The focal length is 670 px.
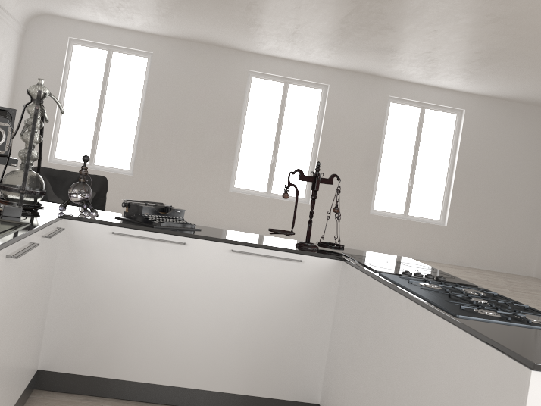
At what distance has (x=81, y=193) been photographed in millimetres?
3386

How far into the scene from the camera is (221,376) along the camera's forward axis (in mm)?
3506

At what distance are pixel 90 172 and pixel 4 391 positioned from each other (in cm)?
1161

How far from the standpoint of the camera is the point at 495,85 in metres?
13.4

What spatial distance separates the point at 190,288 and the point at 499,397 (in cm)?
192

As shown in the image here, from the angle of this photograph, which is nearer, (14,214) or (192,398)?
(14,214)

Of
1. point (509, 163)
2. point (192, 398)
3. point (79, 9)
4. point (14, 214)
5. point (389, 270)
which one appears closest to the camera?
point (14, 214)

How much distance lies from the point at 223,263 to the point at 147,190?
35.4ft

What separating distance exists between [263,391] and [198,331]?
0.46 m

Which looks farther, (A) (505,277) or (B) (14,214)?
(A) (505,277)

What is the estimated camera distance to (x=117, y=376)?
135 inches

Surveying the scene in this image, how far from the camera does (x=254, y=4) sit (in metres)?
10.1

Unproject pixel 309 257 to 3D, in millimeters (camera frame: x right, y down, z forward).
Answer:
(204, 282, 3536)

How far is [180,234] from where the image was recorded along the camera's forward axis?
3433 mm

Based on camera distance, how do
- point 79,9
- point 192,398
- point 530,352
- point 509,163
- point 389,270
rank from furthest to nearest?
point 509,163 → point 79,9 → point 192,398 → point 389,270 → point 530,352

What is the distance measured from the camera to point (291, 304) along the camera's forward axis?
354 cm

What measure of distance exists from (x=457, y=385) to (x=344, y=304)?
4.39 ft

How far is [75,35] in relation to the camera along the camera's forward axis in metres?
13.6

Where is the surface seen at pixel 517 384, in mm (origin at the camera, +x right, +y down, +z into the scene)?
(634, 464, 1760)

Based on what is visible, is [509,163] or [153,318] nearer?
[153,318]

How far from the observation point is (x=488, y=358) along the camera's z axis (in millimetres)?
1926

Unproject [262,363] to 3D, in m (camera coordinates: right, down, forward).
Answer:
(-0.04, 0.84, 3.53)

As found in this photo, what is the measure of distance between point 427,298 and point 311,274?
3.63 feet
